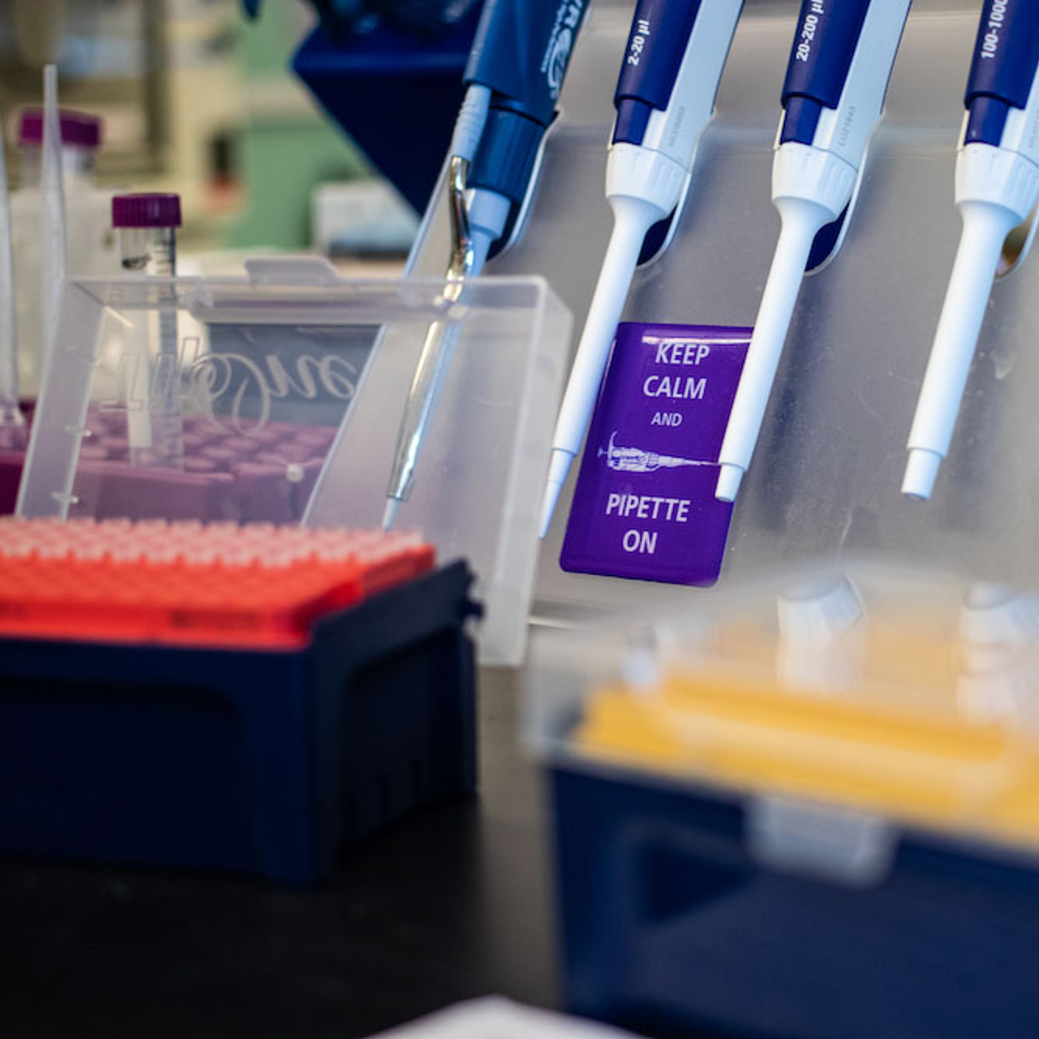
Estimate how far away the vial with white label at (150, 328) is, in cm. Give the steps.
Edges: (146, 192), (146, 465)
Actual size ≈ 7.8 cm
Size in pixels = 465 − 192 = 273 px
Focal length ≈ 4070 px
Depth = focal length × actual size / size in pixels = 4070 × 7.8 / 273 = 116.3 cm
